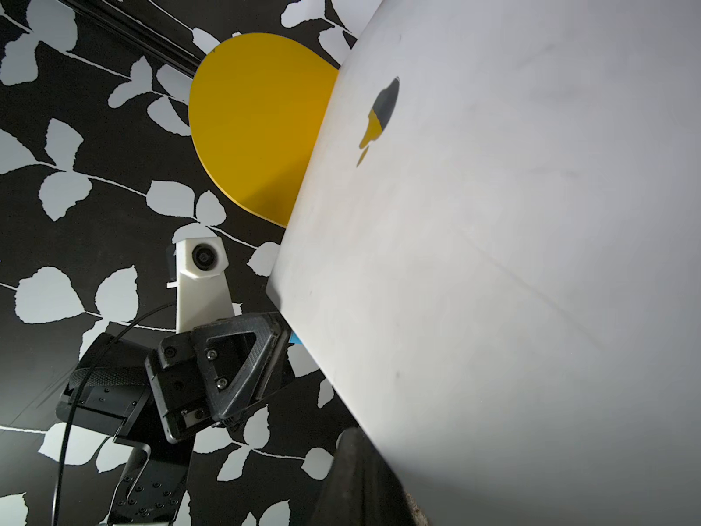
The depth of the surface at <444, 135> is 0.084m.
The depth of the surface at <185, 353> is 0.208m.
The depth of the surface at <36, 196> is 0.552m.
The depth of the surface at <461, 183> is 0.072m.
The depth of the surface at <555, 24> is 0.063m.
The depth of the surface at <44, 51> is 0.558m.
